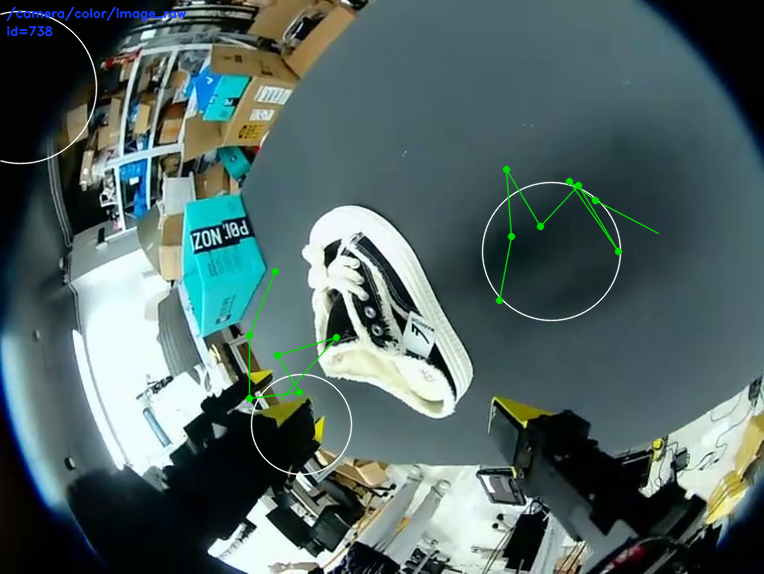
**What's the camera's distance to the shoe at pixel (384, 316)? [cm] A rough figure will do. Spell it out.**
twenty-three centimetres

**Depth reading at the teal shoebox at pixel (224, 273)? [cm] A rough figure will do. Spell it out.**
forty centimetres

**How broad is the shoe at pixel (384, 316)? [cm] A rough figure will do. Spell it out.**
fourteen centimetres

